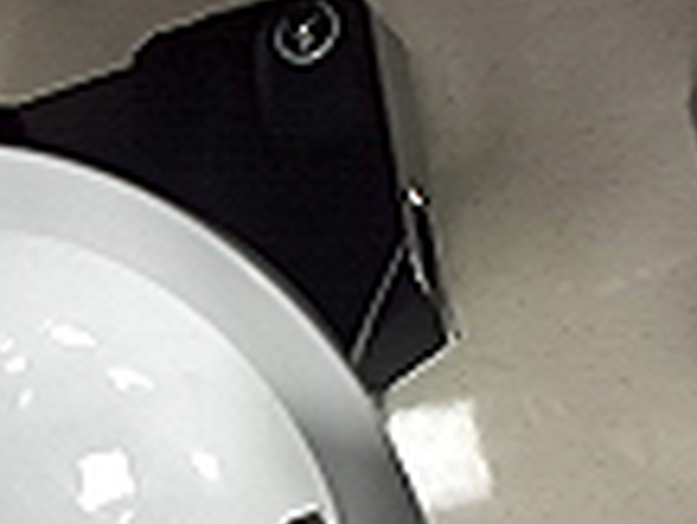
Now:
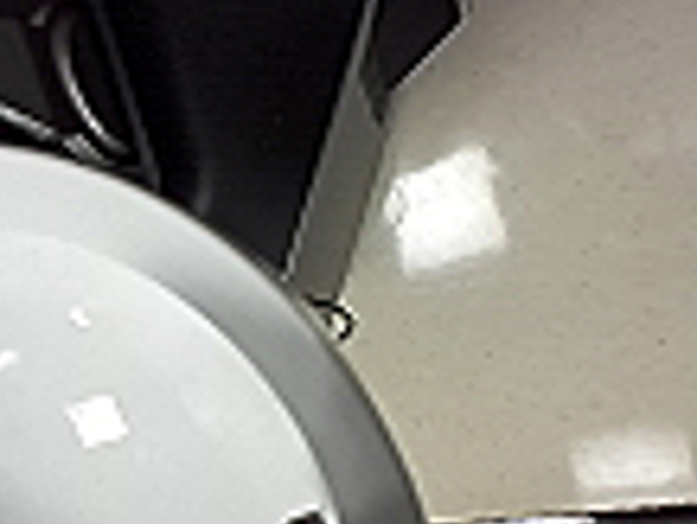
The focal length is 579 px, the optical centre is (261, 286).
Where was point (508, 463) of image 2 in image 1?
out of view
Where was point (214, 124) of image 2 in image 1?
hidden
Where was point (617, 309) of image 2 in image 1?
out of view
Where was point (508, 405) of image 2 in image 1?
out of view
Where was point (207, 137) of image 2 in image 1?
hidden
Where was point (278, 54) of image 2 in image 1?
hidden
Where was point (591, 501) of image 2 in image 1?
out of view
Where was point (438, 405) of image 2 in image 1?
out of view
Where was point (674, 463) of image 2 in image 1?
out of view
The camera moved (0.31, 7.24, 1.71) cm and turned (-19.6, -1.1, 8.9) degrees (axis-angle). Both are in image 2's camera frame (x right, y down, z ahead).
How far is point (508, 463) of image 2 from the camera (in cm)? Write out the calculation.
Match in image 1: out of view, so can't triangulate
Estimated depth ≈ 76.9 cm
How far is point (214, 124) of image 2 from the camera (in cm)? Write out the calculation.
Match in image 1: hidden, so can't triangulate
Estimated depth ≈ 43.4 cm
